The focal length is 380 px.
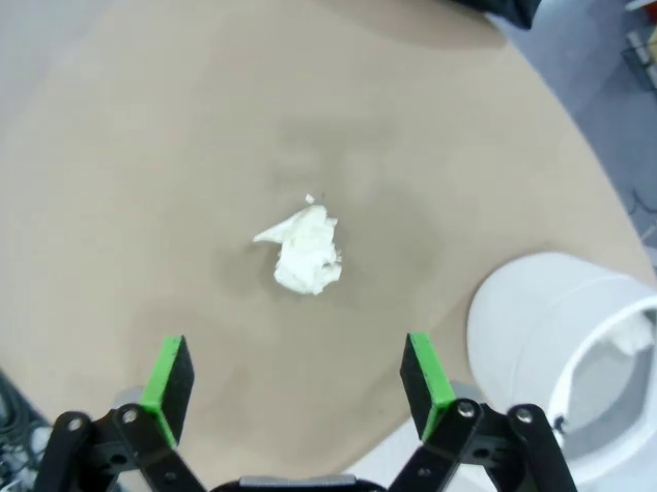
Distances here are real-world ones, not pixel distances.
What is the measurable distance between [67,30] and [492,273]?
43.7 centimetres

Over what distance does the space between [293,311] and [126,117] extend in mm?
208

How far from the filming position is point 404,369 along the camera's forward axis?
134 millimetres

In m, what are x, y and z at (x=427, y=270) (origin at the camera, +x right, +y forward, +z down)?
(0.078, 0.291, 0.019)

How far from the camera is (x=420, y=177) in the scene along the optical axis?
279mm

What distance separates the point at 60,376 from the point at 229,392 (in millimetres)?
188

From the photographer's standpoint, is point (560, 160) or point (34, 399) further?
point (34, 399)

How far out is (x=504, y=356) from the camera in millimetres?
230

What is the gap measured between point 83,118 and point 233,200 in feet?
0.512

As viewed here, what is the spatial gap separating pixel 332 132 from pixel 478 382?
239mm

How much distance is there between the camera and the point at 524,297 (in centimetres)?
23.8

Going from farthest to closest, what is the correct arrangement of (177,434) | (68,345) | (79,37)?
(68,345), (79,37), (177,434)

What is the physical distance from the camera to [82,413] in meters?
0.082

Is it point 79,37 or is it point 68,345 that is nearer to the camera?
point 79,37

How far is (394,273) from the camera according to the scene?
0.291 metres

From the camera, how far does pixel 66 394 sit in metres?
0.304

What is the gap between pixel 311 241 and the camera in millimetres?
265

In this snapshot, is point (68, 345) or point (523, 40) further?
point (523, 40)

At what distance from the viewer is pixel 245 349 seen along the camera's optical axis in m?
0.299

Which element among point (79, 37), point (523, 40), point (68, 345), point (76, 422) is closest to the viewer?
point (76, 422)

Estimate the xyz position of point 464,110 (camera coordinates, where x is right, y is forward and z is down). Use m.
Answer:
(0.106, 0.270, -0.107)

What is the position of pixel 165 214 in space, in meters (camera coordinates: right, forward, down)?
(-0.128, 0.278, -0.025)

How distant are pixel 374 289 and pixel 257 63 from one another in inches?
7.74
